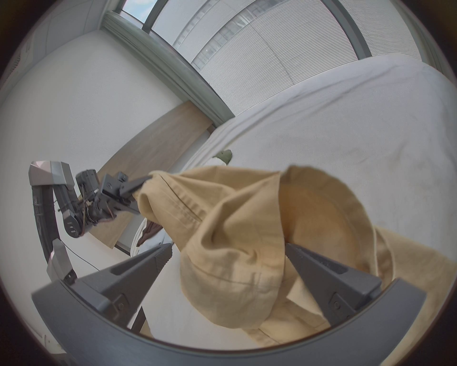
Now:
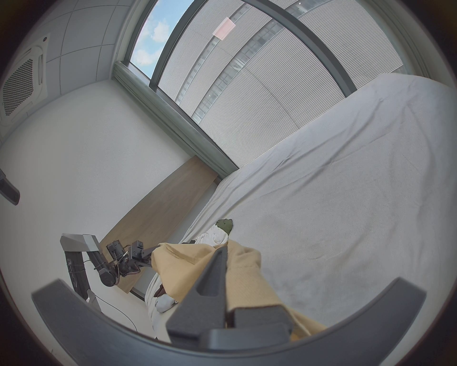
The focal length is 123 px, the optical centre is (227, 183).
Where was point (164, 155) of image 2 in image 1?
[154, 98]
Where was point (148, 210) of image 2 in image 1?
[134, 154]
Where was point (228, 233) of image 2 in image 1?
[226, 162]
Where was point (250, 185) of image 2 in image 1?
[251, 122]
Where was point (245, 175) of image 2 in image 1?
[246, 116]
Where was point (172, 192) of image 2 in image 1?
[161, 135]
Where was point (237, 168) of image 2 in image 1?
[233, 116]
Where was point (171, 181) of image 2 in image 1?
[161, 124]
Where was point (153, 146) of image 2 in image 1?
[142, 89]
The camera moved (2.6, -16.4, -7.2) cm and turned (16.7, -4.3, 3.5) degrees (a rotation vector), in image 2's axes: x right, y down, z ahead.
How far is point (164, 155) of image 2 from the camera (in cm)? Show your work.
Same point in image 1: (154, 98)
Lens distortion: too large to triangulate
Depth ~ 131.2 cm
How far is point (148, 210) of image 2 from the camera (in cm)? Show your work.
Same point in image 1: (134, 154)
Lens distortion: too large to triangulate
Depth ~ 92.9 cm
